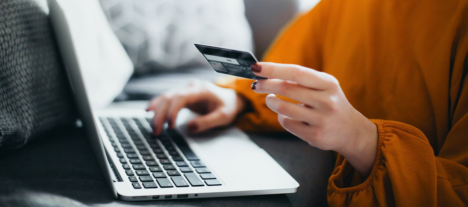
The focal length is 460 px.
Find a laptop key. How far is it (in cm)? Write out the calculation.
Pixel: (182, 145)
Opposite edges: (169, 130), (194, 160)
Size in the image = √((194 − 169)² + (160 − 130)²) = 39 px
Actual size ≈ 5.5 cm
Depth = focal length × actual size / size in the image = 460 × 5.5 / 39 = 64.9 cm
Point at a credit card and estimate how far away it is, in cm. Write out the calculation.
Pixel: (229, 60)
Opposite edges: (193, 44), (265, 78)
Size in the image = √((265 − 193)² + (78 − 44)²) = 80 px
Actual size ≈ 8.3 cm
Depth = focal length × actual size / size in the image = 460 × 8.3 / 80 = 47.7 cm
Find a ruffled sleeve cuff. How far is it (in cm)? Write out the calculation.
Pixel: (349, 170)
Opposite edges: (329, 197), (384, 132)
Size in the image = √((384 − 329)² + (197 − 132)²) = 85 px
Actual size ≈ 10.4 cm
Depth = focal length × actual size / size in the image = 460 × 10.4 / 85 = 56.3 cm
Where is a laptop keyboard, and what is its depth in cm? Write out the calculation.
Pixel: (156, 156)
Opposite edges: (99, 119), (219, 185)
Size in the image = √((219 − 99)² + (185 − 119)²) = 137 px
Actual size ≈ 17.6 cm
Depth = focal length × actual size / size in the image = 460 × 17.6 / 137 = 59.1 cm
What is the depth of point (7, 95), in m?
0.56
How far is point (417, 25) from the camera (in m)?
0.67
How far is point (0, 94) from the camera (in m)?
0.56
